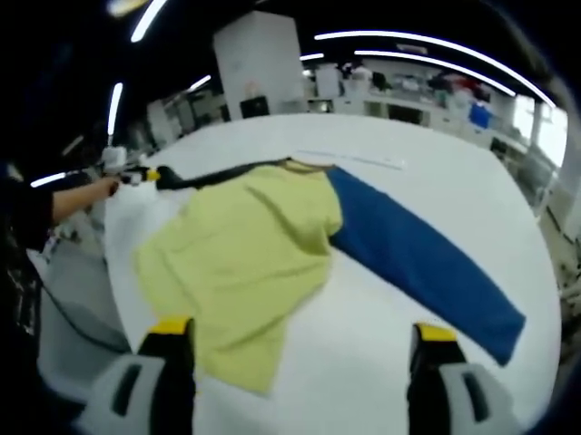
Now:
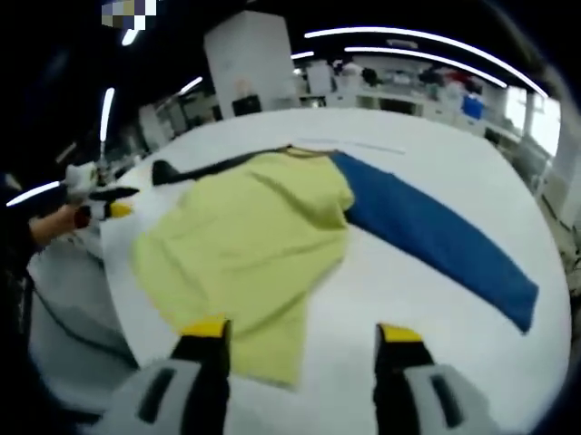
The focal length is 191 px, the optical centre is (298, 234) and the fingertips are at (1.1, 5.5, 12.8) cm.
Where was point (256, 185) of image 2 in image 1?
[251, 200]
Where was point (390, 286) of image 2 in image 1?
[366, 315]
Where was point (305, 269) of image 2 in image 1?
[287, 293]
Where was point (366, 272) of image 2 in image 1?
[344, 299]
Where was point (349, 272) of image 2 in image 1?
[328, 298]
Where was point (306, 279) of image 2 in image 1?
[287, 303]
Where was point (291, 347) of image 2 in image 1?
[269, 362]
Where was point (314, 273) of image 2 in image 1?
[295, 297]
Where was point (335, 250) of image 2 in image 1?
[317, 276]
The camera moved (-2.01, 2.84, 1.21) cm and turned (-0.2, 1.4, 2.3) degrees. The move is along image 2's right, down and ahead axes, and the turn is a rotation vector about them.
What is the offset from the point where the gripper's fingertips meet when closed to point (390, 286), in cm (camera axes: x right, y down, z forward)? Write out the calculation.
In image 1: (366, 315)
Lens distortion: too large to triangulate
Depth by eye ≈ 16.1 cm
Right of the camera ≈ 8.7 cm
Down from the camera ≈ 5.0 cm
From the fingertips = (right, down, depth) − fingertips = (8.7, 5.0, 16.1) − (1.1, 5.5, 12.8) = (7.6, -0.5, 3.3) cm
Would the fingertips close on that exact spot? no
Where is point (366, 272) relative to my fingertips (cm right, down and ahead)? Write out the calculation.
In image 1: (344, 299)
Lens distortion: small
With the camera's turn undone = (344, 299) rotated by (0.2, -1.4, -2.3) degrees = (342, 296)
Shift in x = 342 − 366 = -24 px
Pixels from centre = 342 − 298 = 44 px
Depth = (focal length × move right − pixels from centre × move ahead) ÷ shift = (191 × (-2.01) − 44 × 1.21) ÷ (-24) = (-383.91 − 53.24) ÷ (-24) = -437.15 ÷ (-24) = 18.2 cm
Right of the camera ≈ 6.9 cm
Down from the camera ≈ 3.8 cm
From the fingertips = (right, down, depth) − fingertips = (6.9, 3.8, 18.2) − (1.1, 5.5, 12.8) = (5.8, -1.7, 5.4) cm
Would the fingertips close on that exact spot? no
